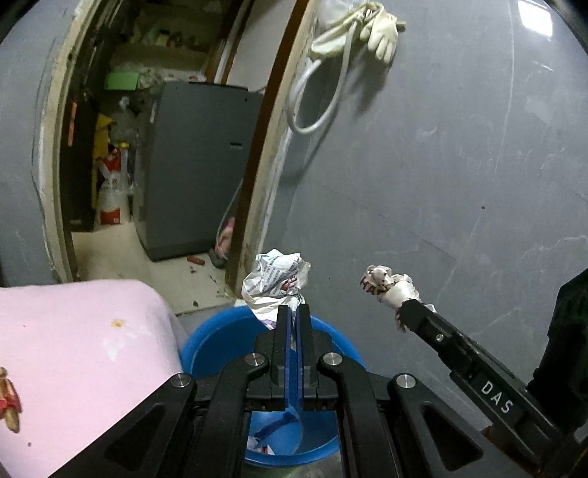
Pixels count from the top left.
The spot at pixel (359, 230) or the spot at pixel (262, 212): which one is farther away from the camera?
(A) the spot at pixel (359, 230) (B) the spot at pixel (262, 212)
B
Checking: how far is the spot at pixel (367, 265) from my camera right now?
(A) 37.7 cm (B) 66.7 cm
B
Need the closer of the spot at pixel (446, 198) and the spot at pixel (386, 128) to the camera.
(A) the spot at pixel (446, 198) (B) the spot at pixel (386, 128)
A
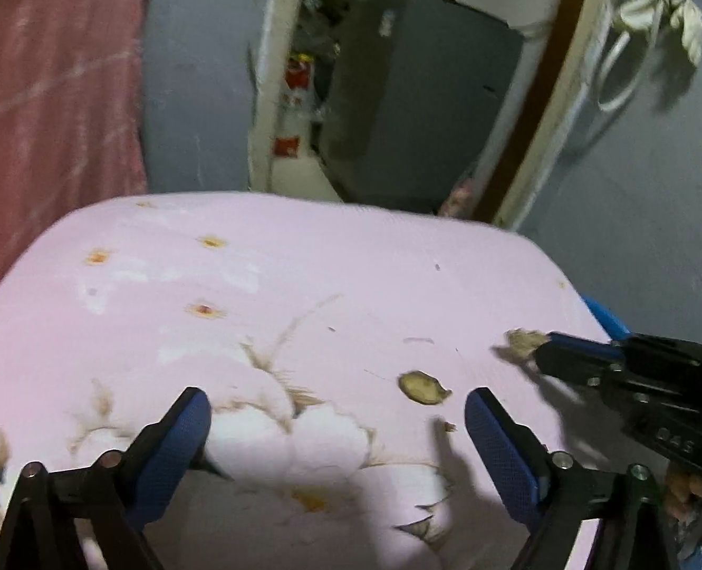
The spot at pixel (232, 519) or the spot at pixel (132, 173): which one is farther away from the camera?
(A) the spot at pixel (232, 519) (B) the spot at pixel (132, 173)
B
Checking: how far is the spot at pixel (175, 46) from my camera right now?
(A) 76.0 cm (B) 36.5 cm
B
Need the closer of the spot at pixel (319, 47) and the spot at pixel (377, 527) to the camera.
(A) the spot at pixel (319, 47) (B) the spot at pixel (377, 527)
B
